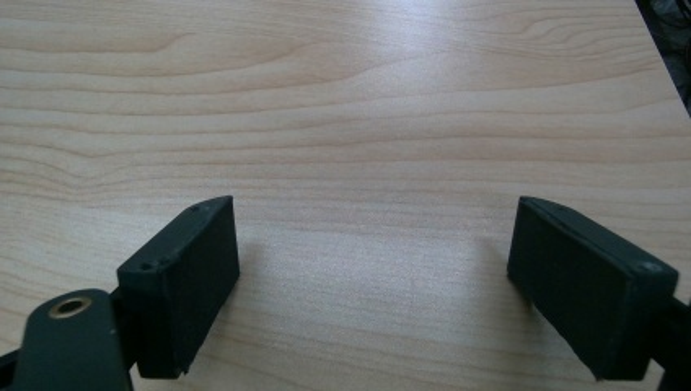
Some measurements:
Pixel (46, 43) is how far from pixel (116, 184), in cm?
9
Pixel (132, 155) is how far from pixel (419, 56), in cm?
12
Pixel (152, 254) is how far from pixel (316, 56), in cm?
11
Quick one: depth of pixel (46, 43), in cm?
15
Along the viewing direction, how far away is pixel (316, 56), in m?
0.15
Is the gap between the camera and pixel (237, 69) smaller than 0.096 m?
No.
